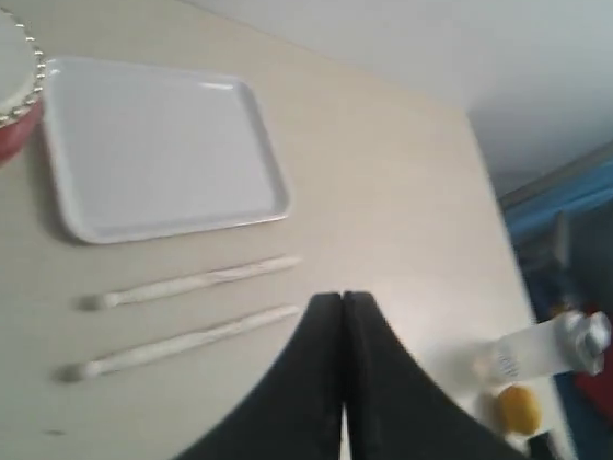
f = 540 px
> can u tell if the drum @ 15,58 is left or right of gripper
left
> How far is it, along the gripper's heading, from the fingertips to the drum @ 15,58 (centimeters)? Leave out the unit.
29.3
